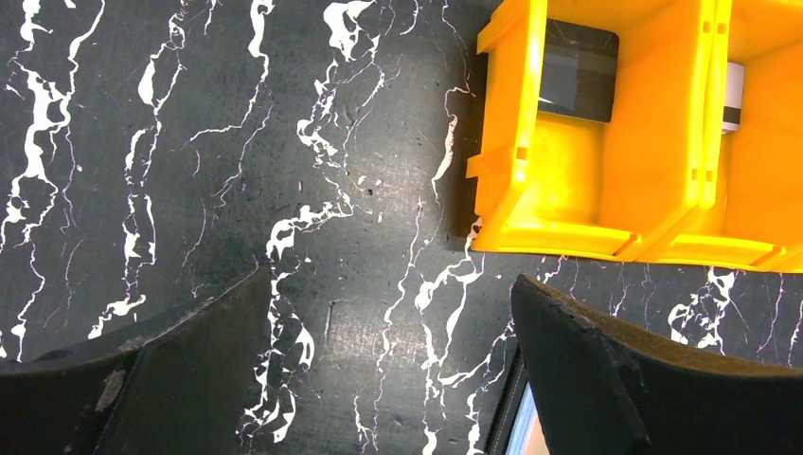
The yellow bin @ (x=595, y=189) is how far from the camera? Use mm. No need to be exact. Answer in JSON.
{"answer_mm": 312}
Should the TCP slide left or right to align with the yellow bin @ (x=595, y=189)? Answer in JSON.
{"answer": "right"}
